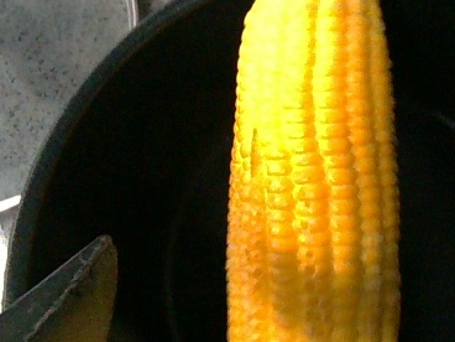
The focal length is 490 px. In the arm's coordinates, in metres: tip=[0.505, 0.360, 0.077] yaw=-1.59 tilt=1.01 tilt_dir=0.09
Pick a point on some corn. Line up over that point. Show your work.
Corn: pixel (313, 267)
Where the gripper would land: (325, 276)
Error right in the picture ≈ -0.003 m
Error up in the picture ≈ 0.003 m
Picture right, in the arm's axes = (cos(yaw), sin(yaw)) = (cos(-1.59), sin(-1.59)) = (-0.019, -1.000)
Picture up, in the arm's axes = (-sin(yaw), cos(yaw)) = (1.000, -0.019)
Move = error right * picture right + error up * picture up = -0.003 * (-0.019, -1.000) + 0.003 * (1.000, -0.019) = (0.003, 0.003) m
Goal = tip + move = (0.505, 0.360) + (0.003, 0.003) = (0.508, 0.363) m
Length of the move = sqrt(0.003^2 + 0.003^2) = 0.004 m
Lined up before the move (within 0.02 m)? 0.004 < 0.02, so yes
